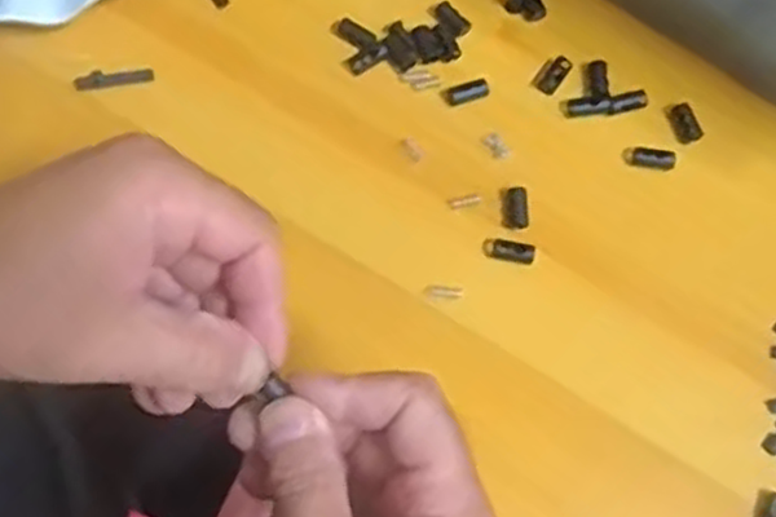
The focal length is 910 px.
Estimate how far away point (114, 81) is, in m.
0.434
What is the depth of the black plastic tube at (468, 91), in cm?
43.4
